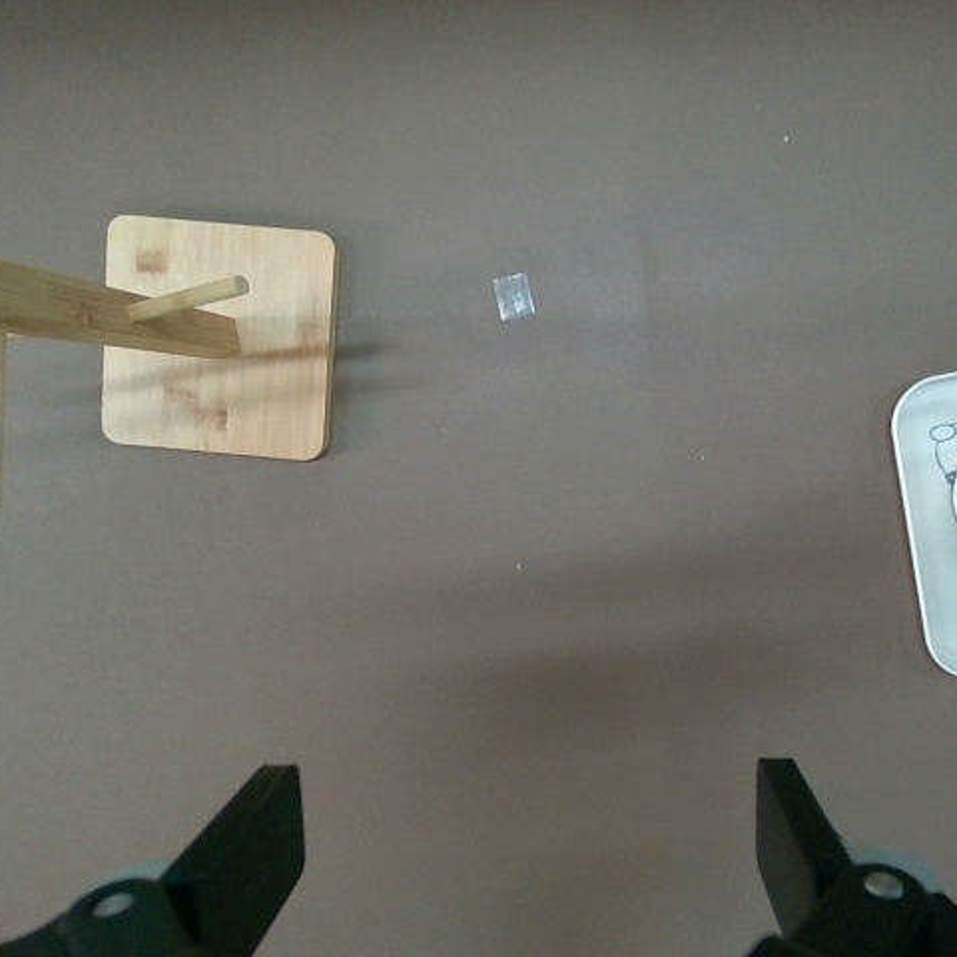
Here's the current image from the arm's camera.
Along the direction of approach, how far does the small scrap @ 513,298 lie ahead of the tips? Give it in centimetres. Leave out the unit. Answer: 38.7
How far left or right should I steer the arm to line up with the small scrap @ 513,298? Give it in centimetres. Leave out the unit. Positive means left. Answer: 3.8
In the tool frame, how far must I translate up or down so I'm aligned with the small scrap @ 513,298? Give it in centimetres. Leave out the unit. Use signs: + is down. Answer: -16.0
